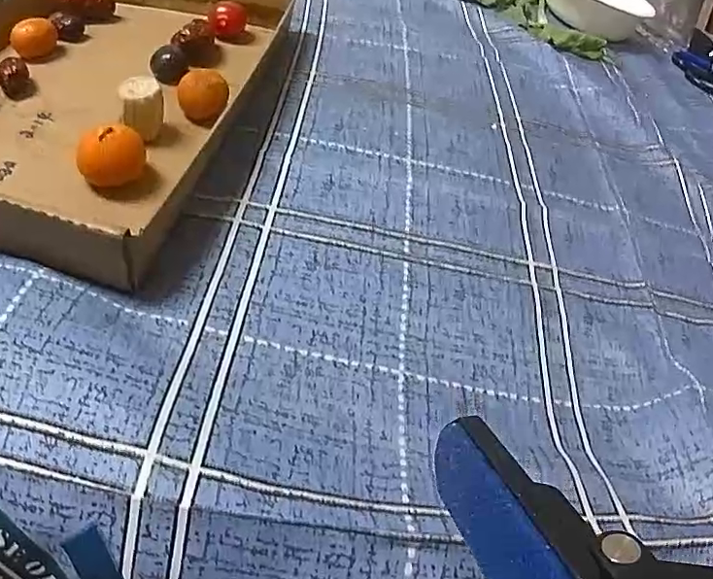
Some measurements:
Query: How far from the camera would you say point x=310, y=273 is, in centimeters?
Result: 26.7
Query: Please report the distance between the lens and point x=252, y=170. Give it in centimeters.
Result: 30.9
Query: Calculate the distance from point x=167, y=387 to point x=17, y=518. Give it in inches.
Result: 2.7
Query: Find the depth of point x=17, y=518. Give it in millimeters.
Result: 154
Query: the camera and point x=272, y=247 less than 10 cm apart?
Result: nope
